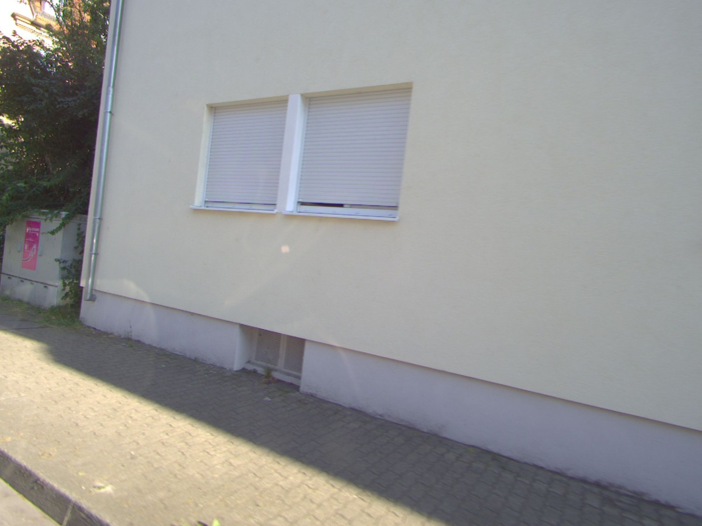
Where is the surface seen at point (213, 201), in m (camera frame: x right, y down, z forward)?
(-1.75, -0.75, 5.65)

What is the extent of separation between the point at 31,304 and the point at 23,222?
1.49 m

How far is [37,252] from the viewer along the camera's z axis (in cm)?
795

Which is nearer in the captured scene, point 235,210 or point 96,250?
point 235,210

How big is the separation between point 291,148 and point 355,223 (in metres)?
1.19

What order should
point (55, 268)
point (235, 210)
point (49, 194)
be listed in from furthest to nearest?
point (49, 194)
point (55, 268)
point (235, 210)

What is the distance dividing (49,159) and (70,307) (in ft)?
11.9

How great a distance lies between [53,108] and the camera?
7.88 metres

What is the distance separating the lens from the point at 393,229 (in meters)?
4.16

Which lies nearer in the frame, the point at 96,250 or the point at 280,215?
the point at 280,215

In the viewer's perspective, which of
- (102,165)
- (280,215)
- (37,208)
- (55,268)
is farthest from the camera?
(37,208)

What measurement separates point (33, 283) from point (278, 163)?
576cm

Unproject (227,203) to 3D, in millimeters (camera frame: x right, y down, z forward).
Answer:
(-1518, -707, 5487)

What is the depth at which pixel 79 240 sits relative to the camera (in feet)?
25.3

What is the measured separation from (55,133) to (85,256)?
8.71 ft

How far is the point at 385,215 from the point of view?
4358 millimetres

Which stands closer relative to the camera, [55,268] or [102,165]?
[102,165]

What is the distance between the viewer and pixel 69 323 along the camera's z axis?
6.75 m

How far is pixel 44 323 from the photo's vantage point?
674 centimetres

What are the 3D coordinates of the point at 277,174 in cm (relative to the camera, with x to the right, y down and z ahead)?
(-84, -98, 509)

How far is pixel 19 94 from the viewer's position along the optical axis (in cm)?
791

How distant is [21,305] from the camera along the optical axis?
25.8ft

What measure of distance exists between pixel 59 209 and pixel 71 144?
4.89ft
